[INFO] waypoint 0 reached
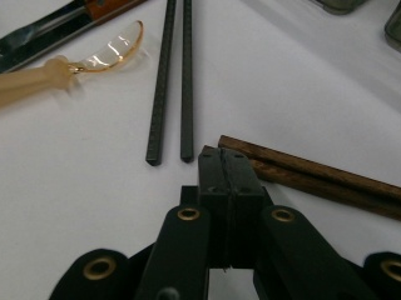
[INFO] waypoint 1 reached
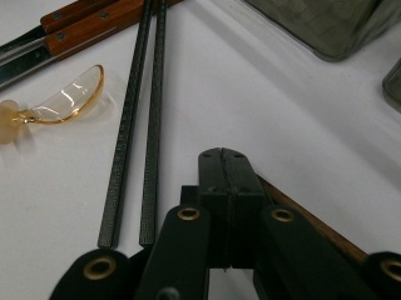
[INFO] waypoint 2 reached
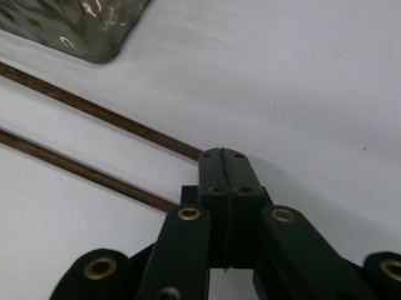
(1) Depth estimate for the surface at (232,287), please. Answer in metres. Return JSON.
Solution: {"answer_m": 0.088}
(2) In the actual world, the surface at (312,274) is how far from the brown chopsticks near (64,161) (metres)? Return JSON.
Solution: {"answer_m": 0.109}
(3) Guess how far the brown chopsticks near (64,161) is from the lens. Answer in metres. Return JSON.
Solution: {"answer_m": 0.121}
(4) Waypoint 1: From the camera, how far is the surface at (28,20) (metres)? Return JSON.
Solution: {"answer_m": 0.173}
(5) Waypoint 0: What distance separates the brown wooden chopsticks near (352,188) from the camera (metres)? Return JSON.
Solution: {"answer_m": 0.111}
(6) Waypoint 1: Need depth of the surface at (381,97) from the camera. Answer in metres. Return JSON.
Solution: {"answer_m": 0.128}
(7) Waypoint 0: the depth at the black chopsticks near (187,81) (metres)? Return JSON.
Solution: {"answer_m": 0.143}
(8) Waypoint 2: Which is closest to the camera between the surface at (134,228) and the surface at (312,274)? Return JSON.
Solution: {"answer": "surface at (312,274)"}
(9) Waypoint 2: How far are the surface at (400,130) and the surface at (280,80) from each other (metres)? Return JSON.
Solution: {"answer_m": 0.058}
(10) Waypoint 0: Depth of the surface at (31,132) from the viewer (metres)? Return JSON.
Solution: {"answer_m": 0.143}
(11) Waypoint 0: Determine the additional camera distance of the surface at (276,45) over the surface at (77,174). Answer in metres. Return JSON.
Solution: {"answer_m": 0.024}
